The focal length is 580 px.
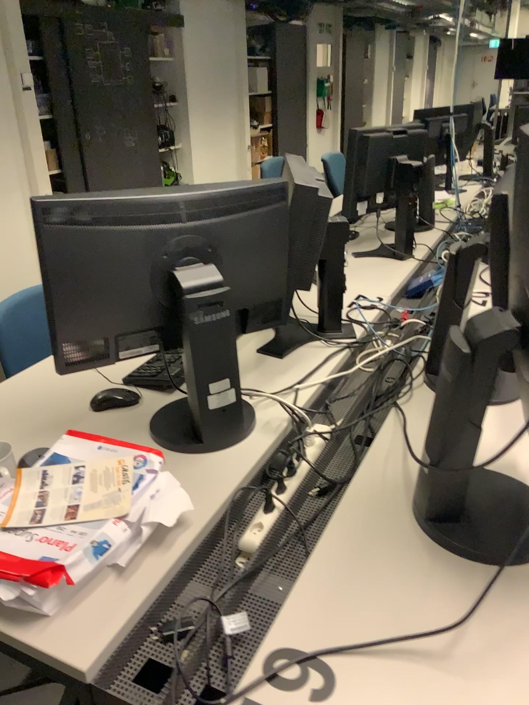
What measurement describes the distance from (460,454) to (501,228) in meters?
0.42

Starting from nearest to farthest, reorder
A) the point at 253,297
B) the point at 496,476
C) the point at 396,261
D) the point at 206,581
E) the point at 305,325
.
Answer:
1. the point at 206,581
2. the point at 496,476
3. the point at 253,297
4. the point at 305,325
5. the point at 396,261

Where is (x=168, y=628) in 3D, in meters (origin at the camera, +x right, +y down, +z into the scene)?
(-0.15, 0.45, 0.92)

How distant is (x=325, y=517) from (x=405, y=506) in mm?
171

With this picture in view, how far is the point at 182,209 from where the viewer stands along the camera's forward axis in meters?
1.18

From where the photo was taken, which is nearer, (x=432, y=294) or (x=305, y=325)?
(x=305, y=325)

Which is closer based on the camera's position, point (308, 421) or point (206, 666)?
point (206, 666)

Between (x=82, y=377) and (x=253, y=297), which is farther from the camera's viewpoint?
(x=82, y=377)

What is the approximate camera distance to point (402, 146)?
7.83 ft

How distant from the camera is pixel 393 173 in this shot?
2391mm

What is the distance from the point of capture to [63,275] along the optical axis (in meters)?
1.11

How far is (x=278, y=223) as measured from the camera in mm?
1316

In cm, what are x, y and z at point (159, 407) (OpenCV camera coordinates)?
(-25, 15, 144)

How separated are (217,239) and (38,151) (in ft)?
11.2

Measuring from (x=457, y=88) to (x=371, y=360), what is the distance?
1954 mm

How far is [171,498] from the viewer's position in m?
1.03

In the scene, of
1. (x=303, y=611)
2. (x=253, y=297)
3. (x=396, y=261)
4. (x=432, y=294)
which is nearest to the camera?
(x=303, y=611)

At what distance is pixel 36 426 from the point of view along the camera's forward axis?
1378 millimetres

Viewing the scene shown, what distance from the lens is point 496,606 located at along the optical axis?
0.87m

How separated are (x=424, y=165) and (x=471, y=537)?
1.88m

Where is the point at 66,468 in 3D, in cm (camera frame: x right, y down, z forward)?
(-37, 23, 109)

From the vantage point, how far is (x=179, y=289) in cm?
116

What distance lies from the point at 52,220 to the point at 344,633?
2.77 ft
